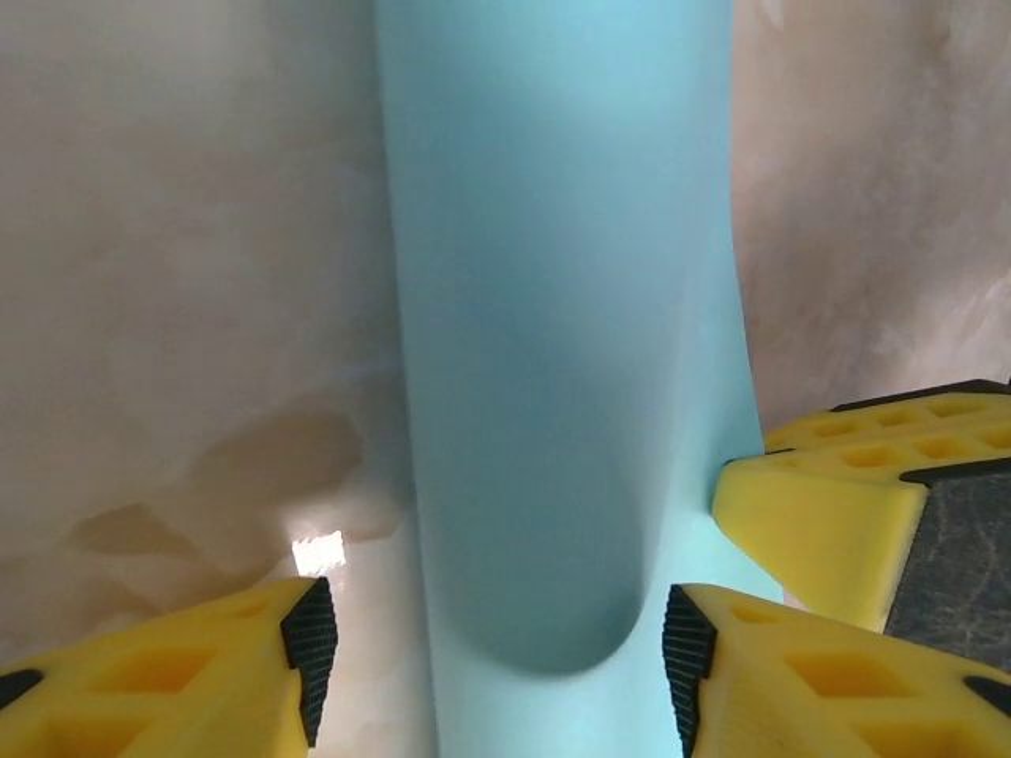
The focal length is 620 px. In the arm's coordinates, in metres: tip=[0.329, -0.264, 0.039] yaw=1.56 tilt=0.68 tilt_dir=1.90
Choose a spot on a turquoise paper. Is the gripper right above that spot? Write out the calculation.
Turquoise paper: at (517, 414)
Spot straight below the gripper: (471, 588)
Offset right in the image ≈ 0.007 m
Offset up in the image ≈ 0.029 m
Image right, in the arm's axes = (cos(yaw), sin(yaw)) = (cos(1.56), sin(1.56)) = (0.011, 1.000)
Image up, in the arm's axes = (-sin(yaw), cos(yaw)) = (-1.000, 0.011)
Move = offset right × image right + offset up × image up = 0.007 × (0.011, 1.000) + 0.029 × (-1.000, 0.011) = (-0.029, 0.007) m
Target = tip + move = (0.329, -0.264) + (-0.029, 0.007) = (0.300, -0.257) m
Distance to move = √((-0.029)² + 0.007²) = 0.030 m
Lined up (within 0.02 m)? 0.030 ≥ 0.02, so no
